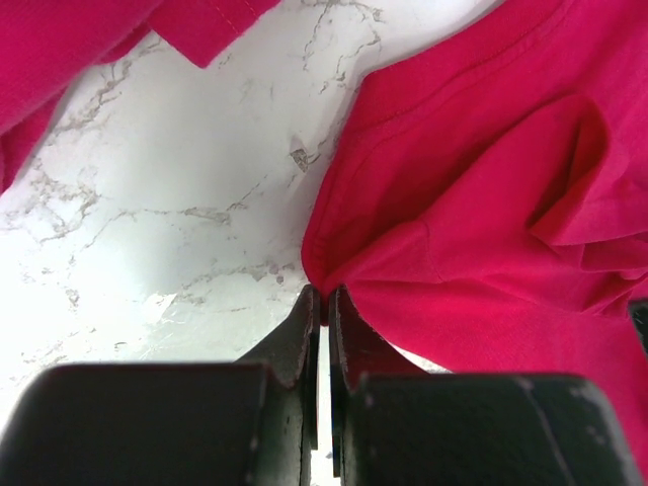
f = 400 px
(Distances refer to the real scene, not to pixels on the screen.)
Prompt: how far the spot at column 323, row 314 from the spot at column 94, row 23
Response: 8cm

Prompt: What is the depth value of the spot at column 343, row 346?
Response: 9cm

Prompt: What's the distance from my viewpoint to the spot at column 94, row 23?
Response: 7cm

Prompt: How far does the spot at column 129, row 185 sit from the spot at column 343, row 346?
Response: 8cm

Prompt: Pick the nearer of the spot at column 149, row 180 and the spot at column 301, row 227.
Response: the spot at column 149, row 180

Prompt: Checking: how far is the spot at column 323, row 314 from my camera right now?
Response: 12cm

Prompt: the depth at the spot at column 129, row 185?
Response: 12cm

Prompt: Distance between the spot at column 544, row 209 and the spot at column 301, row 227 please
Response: 12cm

